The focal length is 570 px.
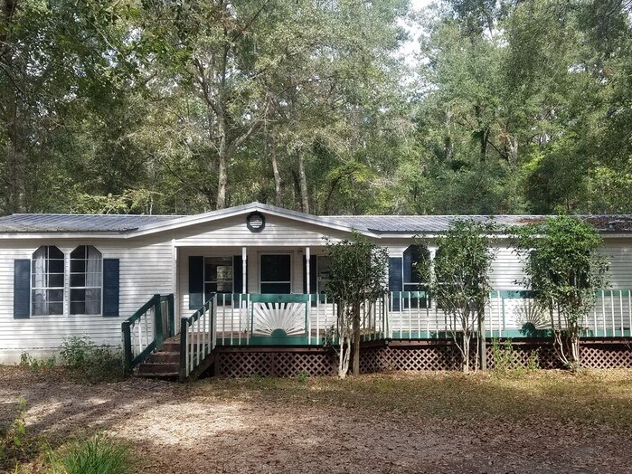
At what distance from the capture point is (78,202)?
79.4ft

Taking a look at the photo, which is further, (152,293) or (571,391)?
(152,293)

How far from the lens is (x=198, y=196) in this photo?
2973 centimetres

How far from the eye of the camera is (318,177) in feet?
101

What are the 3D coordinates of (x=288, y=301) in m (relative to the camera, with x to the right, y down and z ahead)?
(-0.51, 1.26, 11.15)

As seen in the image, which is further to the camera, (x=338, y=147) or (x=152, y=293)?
(x=338, y=147)

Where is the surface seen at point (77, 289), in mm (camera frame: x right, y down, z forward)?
(-5425, 1186, 13447)

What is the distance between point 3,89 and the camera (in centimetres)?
1011

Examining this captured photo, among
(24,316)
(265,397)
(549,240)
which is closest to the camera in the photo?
(265,397)

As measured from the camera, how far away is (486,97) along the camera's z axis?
86.8 ft

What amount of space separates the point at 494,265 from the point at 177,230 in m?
7.45

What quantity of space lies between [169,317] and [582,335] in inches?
356

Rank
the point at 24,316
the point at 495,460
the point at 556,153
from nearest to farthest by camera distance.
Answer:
the point at 495,460 < the point at 24,316 < the point at 556,153

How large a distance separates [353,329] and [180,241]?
4.72 meters

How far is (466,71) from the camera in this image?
2701 centimetres

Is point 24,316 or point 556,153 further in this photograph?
point 556,153

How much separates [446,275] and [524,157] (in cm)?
1767

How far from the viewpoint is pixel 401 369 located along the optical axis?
1177cm

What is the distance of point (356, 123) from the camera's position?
2713 cm

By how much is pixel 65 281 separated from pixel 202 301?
10.1 ft

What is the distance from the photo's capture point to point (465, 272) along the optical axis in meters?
11.1

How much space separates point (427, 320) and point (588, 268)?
3360mm

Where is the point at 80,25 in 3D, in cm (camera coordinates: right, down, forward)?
(-313, -283, 783)
